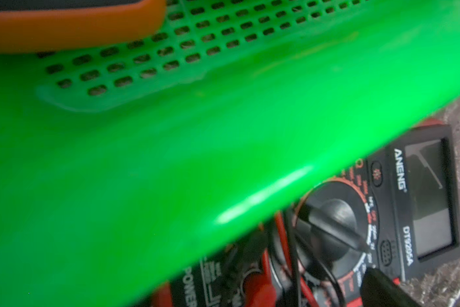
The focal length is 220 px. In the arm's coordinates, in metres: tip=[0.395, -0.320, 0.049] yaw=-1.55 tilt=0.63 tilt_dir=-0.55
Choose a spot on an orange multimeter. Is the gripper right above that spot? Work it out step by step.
Orange multimeter: pixel (25, 5)
Where the gripper would land: (240, 258)
Offset right in the image ≈ -0.077 m
Offset up in the image ≈ 0.091 m
Image right, in the arm's axes = (cos(yaw), sin(yaw)) = (cos(-1.55), sin(-1.55)) = (0.021, -1.000)
Image up, in the arm's axes = (-sin(yaw), cos(yaw)) = (1.000, 0.021)
Move = offset right × image right + offset up × image up = -0.077 × (0.021, -1.000) + 0.091 × (1.000, 0.021) = (0.089, 0.079) m
New position = tip + move = (0.395, -0.320) + (0.089, 0.079) = (0.484, -0.241) m
Length of the move = √(0.089² + 0.079²) = 0.119 m
Lined up (within 0.02 m)? 0.119 ≥ 0.02, so no
